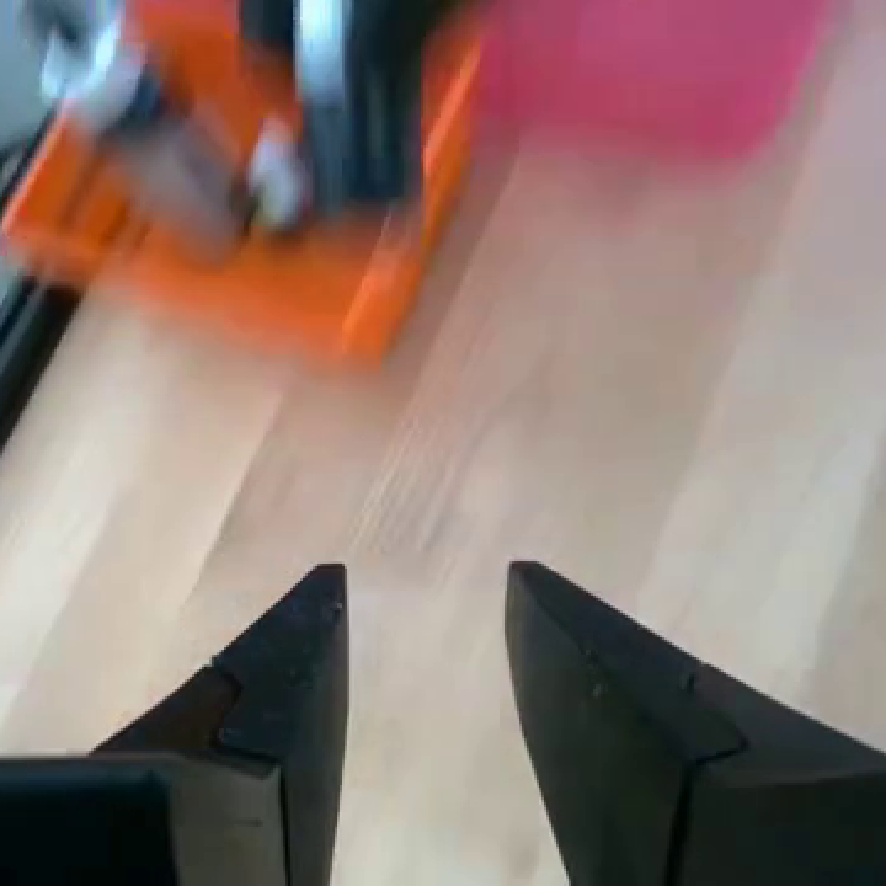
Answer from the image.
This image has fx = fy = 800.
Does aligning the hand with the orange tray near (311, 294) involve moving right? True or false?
False
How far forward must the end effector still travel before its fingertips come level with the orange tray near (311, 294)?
21.0 cm or so.
